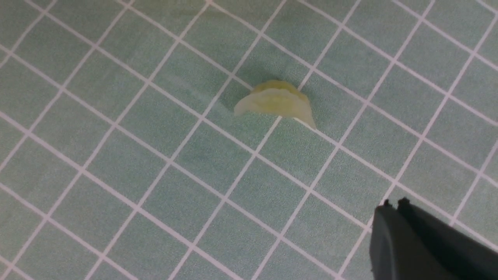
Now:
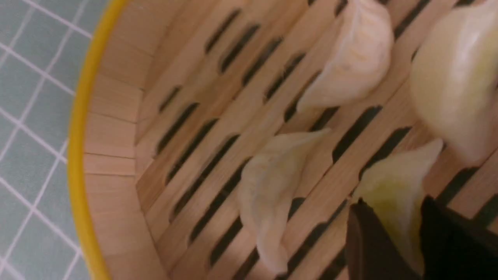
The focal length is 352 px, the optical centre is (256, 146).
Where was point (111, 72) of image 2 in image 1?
out of view
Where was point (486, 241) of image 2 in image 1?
on the gripper
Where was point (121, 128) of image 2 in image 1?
out of view
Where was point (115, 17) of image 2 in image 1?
out of view
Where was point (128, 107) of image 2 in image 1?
out of view
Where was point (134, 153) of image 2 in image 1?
out of view
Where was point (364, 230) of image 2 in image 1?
on the gripper
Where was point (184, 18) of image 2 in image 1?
out of view
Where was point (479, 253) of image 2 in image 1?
on the gripper
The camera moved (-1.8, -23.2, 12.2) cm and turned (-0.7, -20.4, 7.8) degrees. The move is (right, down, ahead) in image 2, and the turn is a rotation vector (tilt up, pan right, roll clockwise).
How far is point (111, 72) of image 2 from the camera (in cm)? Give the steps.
In image 1: out of view, so can't triangulate
Depth ≈ 15.3 cm
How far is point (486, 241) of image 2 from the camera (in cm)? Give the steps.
In image 1: it moves with the camera, so can't triangulate
Depth ≈ 9.0 cm
